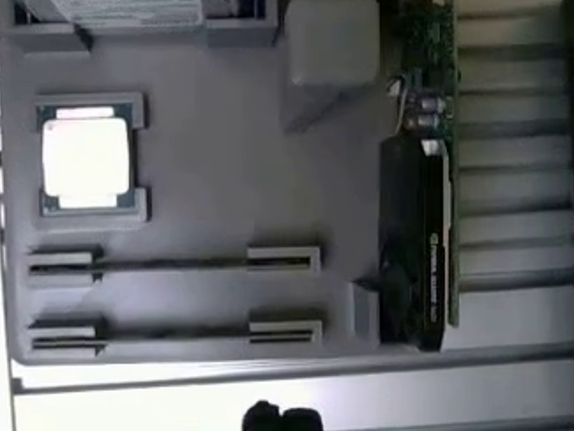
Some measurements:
Operator: Measure how far the grey holder located at x=191, y=147 and the ram located at x=172, y=264 are from each other. Answer in centimetres. Leave out the unit.
Robot: 6.0
Operator: What's the z-distance of the ram located at x=172, y=264 from the camera? Answer in centimetres. Leave out the unit.
Robot: 34.6
Operator: Do you think the point at x=430, y=361 or the point at x=449, y=64 is closer to the camera?
Robot: point at x=449, y=64
Operator: please estimate depth for the grey holder located at x=191, y=147
Answer in centimetres. Leave out the unit.
Robot: 35.0
Operator: What's the distance to the point at x=324, y=410 from the camera position? Answer in centimetres. Leave out the unit.
Robot: 37.1
Operator: How far does the camera sit from the point at x=384, y=166? Answer in centimetres. Leave out the unit.
Robot: 32.8
Operator: Measure how far the point at x=384, y=166 and the point at x=324, y=410 are from each other. Answer in centimetres. Leave out the unit.
Robot: 13.5
